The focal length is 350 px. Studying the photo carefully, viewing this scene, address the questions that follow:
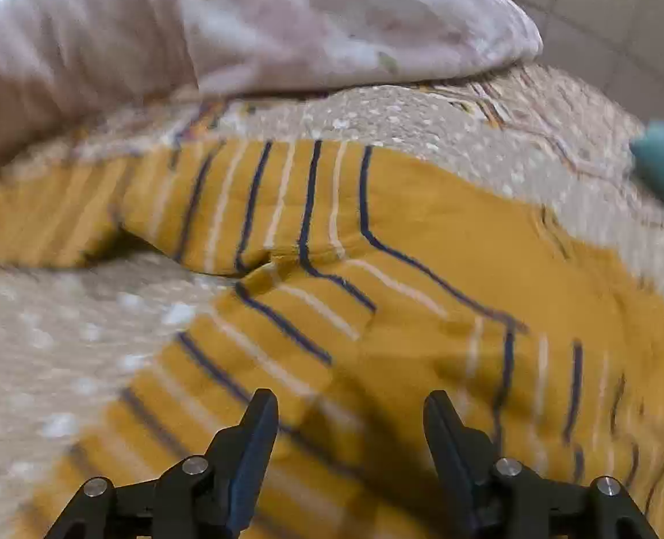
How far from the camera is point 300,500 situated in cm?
12.5

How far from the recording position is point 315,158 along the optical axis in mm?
271

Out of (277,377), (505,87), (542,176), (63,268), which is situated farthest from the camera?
(505,87)

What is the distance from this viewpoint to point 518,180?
0.337 meters

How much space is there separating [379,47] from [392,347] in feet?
1.442

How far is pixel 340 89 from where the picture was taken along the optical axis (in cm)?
42.8

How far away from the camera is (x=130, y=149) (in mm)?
296

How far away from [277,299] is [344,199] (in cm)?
9.1

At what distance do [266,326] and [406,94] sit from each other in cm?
40.5

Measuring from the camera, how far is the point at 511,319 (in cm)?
19.3

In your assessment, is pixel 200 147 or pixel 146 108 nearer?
pixel 200 147

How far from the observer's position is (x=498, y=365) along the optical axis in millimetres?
145

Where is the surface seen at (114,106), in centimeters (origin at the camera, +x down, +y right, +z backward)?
(-22.6, -29.6, -37.1)

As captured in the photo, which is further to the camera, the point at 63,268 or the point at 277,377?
the point at 63,268

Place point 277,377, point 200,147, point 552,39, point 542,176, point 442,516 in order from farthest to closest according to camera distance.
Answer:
point 552,39
point 542,176
point 200,147
point 277,377
point 442,516

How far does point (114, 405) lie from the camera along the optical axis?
0.458 feet

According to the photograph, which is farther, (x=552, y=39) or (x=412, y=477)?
(x=552, y=39)

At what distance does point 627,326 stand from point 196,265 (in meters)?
0.305

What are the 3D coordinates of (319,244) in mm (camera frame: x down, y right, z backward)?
(-15, -8, -210)

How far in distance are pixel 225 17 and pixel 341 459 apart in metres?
0.430

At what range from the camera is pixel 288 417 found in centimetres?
14.9

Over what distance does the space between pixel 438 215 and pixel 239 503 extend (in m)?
0.224

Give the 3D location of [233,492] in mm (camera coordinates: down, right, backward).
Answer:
(50, -23, -66)
